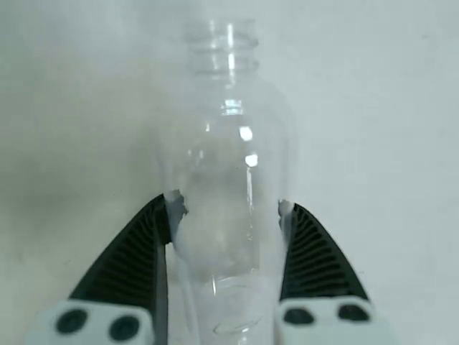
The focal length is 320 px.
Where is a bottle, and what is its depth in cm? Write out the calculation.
Pixel: (226, 146)
Opposite edges: (166, 183), (288, 181)
Span in pixels = sqrt((288 - 166)**2 + (183 - 181)**2) = 122 px
Actual span ~ 5.2 cm
Depth = focal length * actual span / span in pixels = 320 * 5.2 / 122 = 13.6 cm
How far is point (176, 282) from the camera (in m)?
0.153
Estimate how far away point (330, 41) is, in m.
0.125
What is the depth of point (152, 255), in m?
0.098
